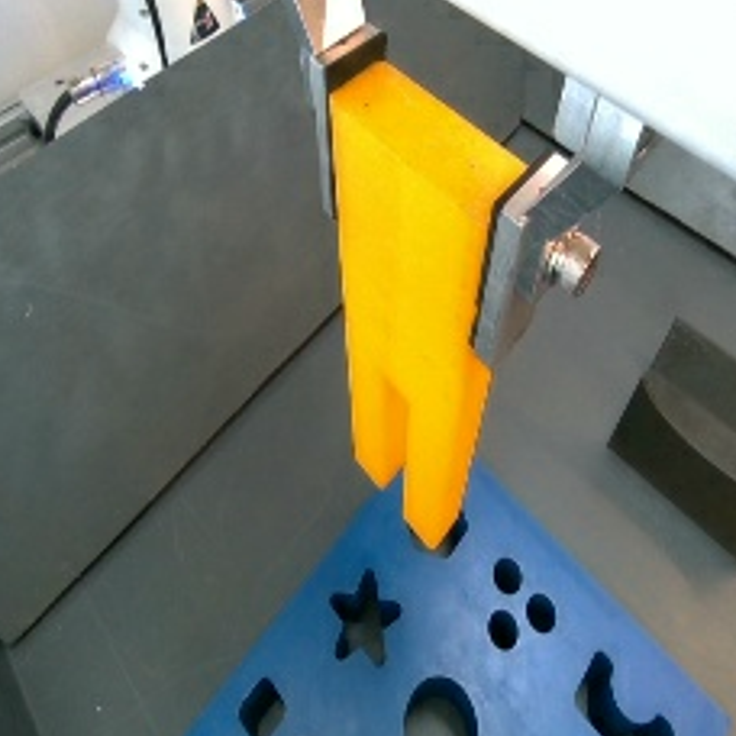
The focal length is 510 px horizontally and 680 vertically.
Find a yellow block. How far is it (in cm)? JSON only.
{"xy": [418, 188], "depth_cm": 12.3}
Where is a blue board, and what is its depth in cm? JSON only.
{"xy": [540, 666], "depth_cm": 30.4}
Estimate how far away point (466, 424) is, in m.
0.172
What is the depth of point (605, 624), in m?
0.315
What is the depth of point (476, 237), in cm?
11.7
